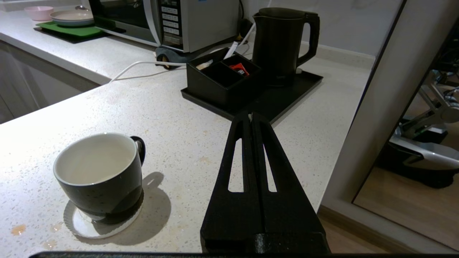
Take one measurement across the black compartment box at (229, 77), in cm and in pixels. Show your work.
Real span: about 18.3 cm
Edge pixels: (187, 77), (261, 77)
Span in pixels = 261 - 187 = 74 px
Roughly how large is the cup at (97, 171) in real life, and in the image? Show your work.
Real span: about 11.2 cm
Edge pixels: (94, 221), (101, 133)
Span in pixels = sqrt((101 - 94)^2 + (221 - 133)^2) = 88 px
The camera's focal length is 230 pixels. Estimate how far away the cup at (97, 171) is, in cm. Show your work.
Depth = focal length * real span / span in pixels = 230 * 11.2 / 88 = 29.3 cm
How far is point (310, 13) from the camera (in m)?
0.597
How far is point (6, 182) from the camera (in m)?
0.355
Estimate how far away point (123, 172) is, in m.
0.263
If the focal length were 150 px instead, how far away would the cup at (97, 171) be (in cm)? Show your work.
Depth = focal length * real span / span in pixels = 150 * 11.2 / 88 = 19.1 cm
